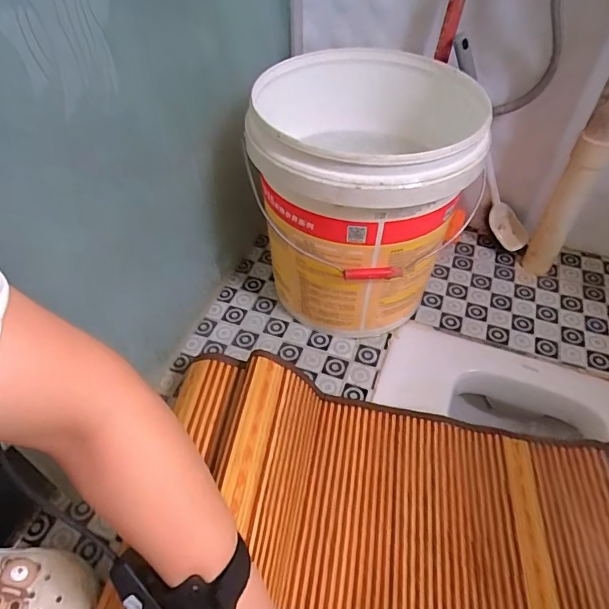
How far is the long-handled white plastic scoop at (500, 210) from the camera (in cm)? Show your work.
Endpoints: (453, 39), (517, 251)
True size ≈ 35.4 cm
Size in the image = √((517 − 453)² + (251 − 39)²) = 221 px
Focal length ≈ 460 px
Depth = focal length × true size ÷ size in the image = 460 × 35.4 ÷ 221 = 73.7 cm
